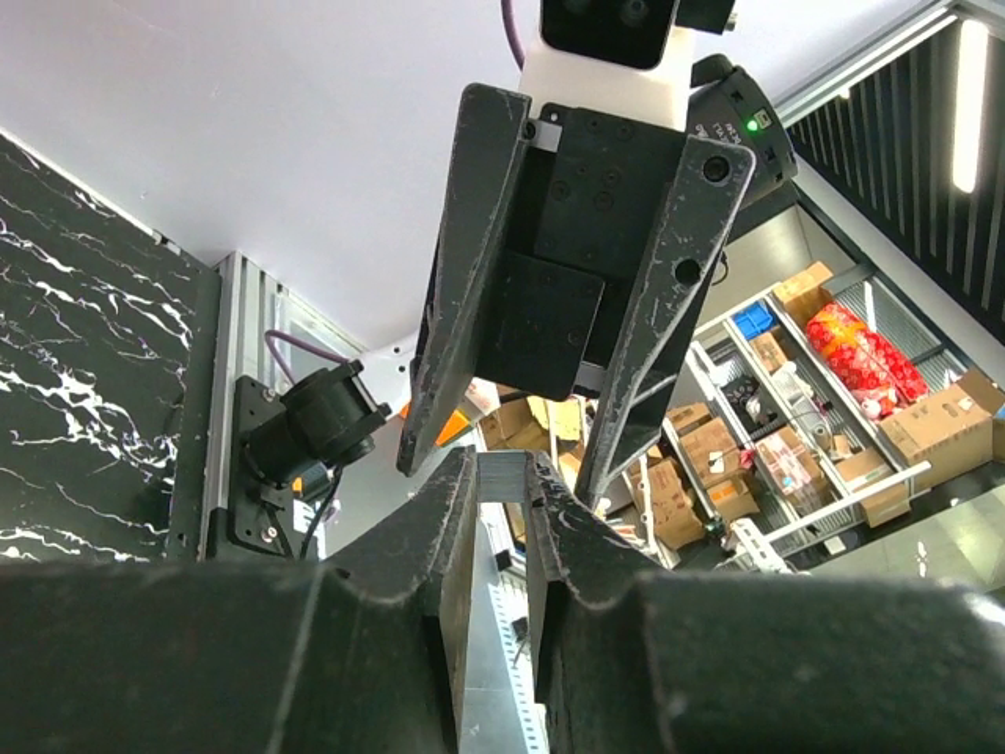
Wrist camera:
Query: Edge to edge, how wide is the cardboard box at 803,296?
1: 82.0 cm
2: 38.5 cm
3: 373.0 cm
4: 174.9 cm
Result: 2: 38.5 cm
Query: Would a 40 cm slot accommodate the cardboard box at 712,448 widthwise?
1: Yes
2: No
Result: 1: Yes
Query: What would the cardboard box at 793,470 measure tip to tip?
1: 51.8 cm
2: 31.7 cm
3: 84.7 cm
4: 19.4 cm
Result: 1: 51.8 cm
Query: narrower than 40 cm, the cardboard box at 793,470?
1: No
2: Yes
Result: 2: Yes
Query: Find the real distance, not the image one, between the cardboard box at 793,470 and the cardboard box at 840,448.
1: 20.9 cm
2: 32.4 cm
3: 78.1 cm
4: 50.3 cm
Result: 2: 32.4 cm
